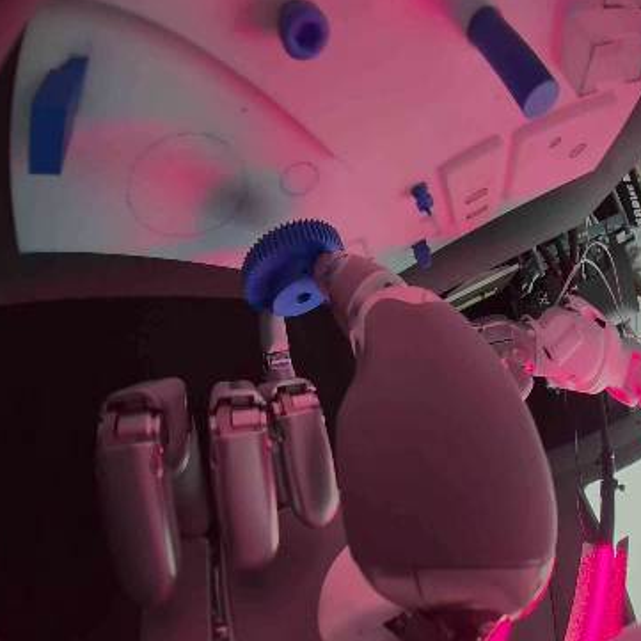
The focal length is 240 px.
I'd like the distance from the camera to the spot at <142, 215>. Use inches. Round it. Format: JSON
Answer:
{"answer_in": 4}
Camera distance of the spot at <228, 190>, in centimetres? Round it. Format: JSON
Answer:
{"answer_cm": 13}
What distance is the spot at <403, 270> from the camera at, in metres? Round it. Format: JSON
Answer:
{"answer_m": 0.36}
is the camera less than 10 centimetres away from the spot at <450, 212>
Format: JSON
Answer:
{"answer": false}
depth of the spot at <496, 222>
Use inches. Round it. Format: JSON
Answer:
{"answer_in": 11}
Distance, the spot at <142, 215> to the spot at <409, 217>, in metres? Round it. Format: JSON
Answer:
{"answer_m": 0.21}
